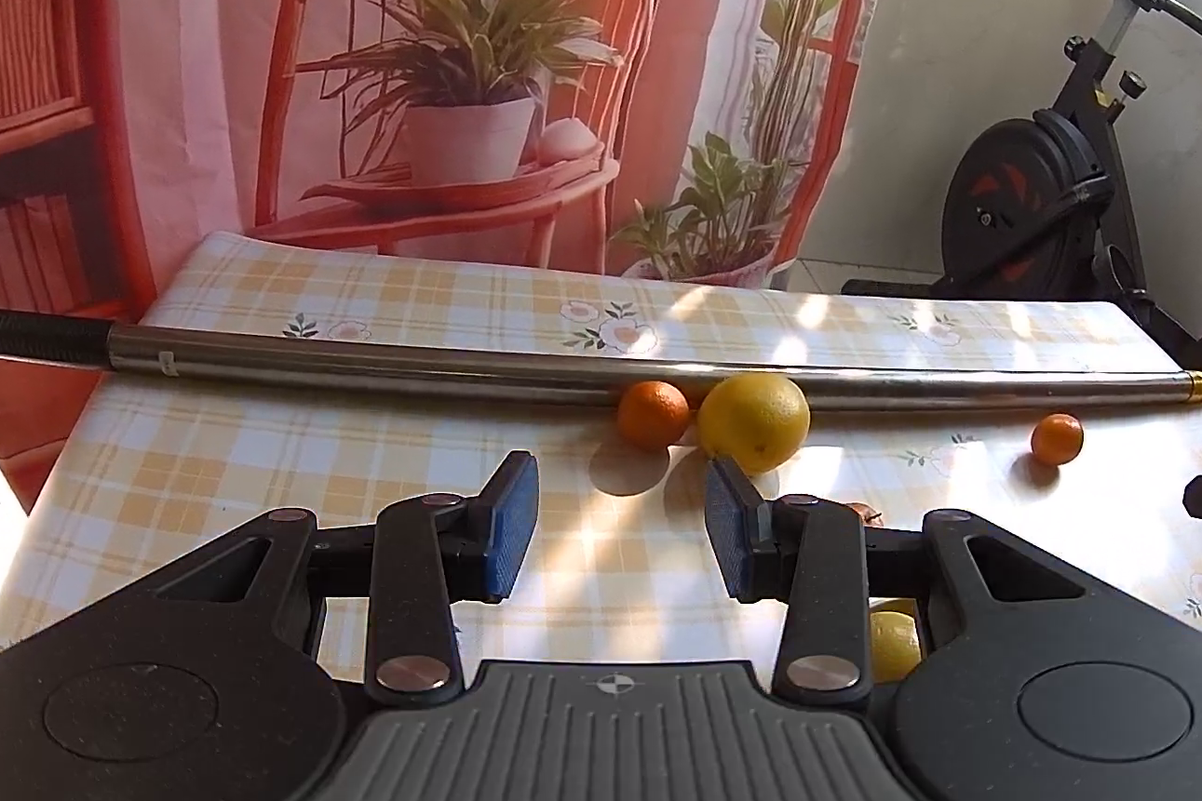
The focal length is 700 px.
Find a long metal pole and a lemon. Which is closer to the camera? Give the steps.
Long metal pole: pixel (581, 378), depth ≈ 37.9 cm
Lemon: pixel (757, 420), depth ≈ 34.1 cm
Comparison: 34.1 < 37.9
Answer: lemon
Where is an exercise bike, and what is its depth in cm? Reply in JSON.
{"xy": [1036, 218], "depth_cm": 118.0}
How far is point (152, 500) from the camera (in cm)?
27.3
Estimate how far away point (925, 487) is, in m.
0.376
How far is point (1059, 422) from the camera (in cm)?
39.5
